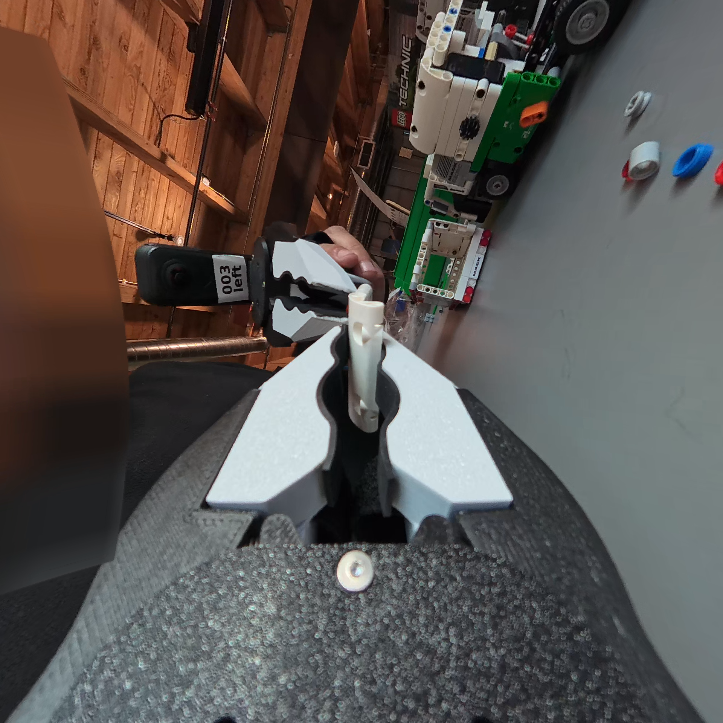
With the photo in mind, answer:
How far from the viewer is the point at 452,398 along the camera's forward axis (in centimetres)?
9.1

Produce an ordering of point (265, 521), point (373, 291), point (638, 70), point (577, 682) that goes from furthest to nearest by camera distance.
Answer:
point (373, 291) → point (638, 70) → point (265, 521) → point (577, 682)

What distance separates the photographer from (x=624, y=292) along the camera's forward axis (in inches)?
3.83

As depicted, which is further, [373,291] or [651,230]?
[373,291]

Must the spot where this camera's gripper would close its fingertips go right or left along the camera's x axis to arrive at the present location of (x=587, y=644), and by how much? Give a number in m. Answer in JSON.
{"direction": "right", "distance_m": 0.032}

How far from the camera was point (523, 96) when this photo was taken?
0.193 meters

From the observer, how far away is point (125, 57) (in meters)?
2.401

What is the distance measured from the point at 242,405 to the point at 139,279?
0.196 metres

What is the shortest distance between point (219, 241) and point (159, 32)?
1.980 m

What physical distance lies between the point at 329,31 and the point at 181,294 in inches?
227.26

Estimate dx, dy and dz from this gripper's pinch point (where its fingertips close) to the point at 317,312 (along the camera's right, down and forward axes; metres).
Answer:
(-0.024, -0.013, 0.019)

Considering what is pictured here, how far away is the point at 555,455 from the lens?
0.108m

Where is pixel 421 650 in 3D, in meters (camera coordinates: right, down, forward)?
(0.008, 0.039, 0.041)

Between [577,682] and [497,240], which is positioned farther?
[497,240]

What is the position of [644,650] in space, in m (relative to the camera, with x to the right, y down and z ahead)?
(0.041, 0.042, 0.044)

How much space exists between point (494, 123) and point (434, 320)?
366mm

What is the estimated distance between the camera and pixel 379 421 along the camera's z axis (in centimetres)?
14.1

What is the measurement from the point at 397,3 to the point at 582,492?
0.596 m

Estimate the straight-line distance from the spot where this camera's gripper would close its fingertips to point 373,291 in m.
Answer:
0.100

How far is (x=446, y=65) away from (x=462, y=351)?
20.9 cm

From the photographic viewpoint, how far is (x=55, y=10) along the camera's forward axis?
1.940 metres

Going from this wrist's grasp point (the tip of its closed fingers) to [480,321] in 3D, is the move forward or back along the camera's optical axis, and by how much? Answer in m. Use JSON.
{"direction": "forward", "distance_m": 0.102}

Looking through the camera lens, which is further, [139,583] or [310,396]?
[310,396]

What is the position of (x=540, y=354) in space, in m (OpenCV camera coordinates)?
(0.082, -0.003, 0.140)

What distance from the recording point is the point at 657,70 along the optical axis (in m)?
0.112

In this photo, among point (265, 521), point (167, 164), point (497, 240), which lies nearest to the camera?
point (265, 521)

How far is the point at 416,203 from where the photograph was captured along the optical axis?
644 millimetres
